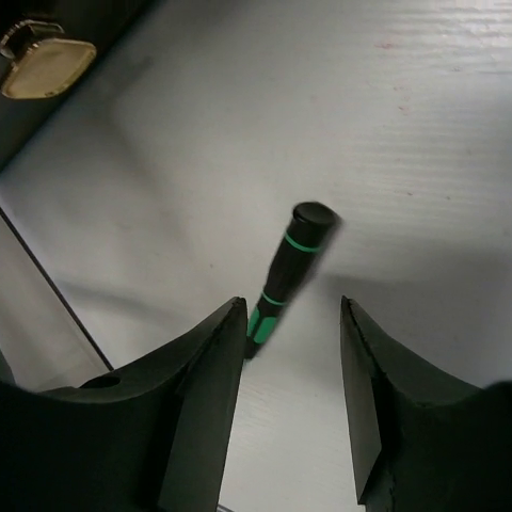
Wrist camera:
Operator: If the two vertical halves of the frame changed places, would the brass knob be found to the left of the centre line?
1: yes
2: no
Robot: 2
Operator: To keep clear of the brass knob, which way should the gripper head, right or left, from the camera's view?
1: left
2: right
Robot: 2
